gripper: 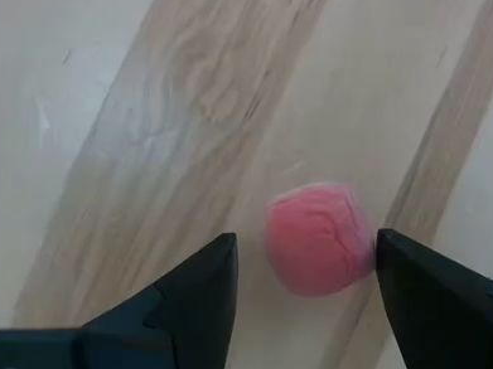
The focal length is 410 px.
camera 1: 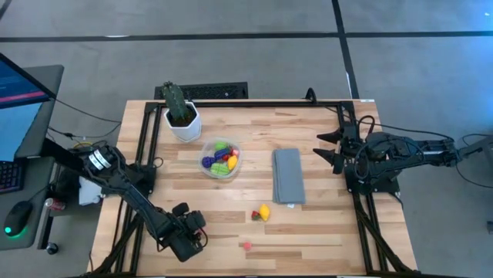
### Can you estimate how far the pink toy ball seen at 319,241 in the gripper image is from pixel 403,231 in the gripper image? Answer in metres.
0.026 meters

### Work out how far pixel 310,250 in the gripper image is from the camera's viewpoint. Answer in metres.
0.114 meters

